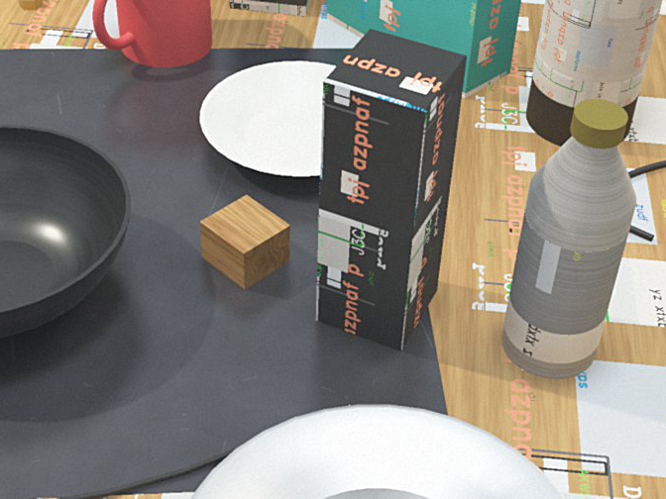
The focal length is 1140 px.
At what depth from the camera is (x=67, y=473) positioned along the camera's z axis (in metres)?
0.667

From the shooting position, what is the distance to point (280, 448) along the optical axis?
2.177 feet

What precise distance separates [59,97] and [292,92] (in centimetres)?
19.2

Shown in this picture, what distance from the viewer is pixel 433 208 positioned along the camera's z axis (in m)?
0.704

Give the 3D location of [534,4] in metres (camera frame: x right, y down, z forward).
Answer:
(0.194, -0.237, 1.091)

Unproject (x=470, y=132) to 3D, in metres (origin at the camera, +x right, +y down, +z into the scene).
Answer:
(0.113, -0.097, 0.932)

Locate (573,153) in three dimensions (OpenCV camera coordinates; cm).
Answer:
(13.6, -5.4, 64.1)

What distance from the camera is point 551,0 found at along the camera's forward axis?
86.3cm

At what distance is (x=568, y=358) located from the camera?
0.720 m

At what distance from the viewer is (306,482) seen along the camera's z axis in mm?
656

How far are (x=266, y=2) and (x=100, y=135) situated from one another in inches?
9.20

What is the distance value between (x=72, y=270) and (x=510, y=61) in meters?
0.430

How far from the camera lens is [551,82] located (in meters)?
0.894

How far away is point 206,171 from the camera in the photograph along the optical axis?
881 millimetres

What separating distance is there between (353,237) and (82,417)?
19.8 centimetres

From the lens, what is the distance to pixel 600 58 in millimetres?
859
